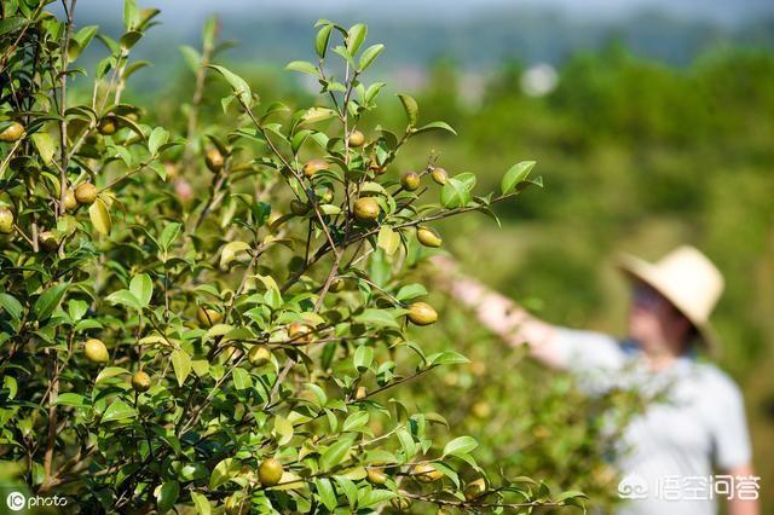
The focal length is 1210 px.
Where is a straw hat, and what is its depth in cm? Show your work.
Position in the image: (683, 284)
Endpoints: (623, 255), (716, 335)
Apparent size = √((716 - 623)² + (335 - 255)²) = 123 px
True size ≈ 32.0 cm
Distance = focal length · true size / apparent size = 1210 · 32.0 / 123 = 314.8 cm
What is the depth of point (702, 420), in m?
2.855
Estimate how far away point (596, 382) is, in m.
2.799
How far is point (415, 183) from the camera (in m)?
1.727
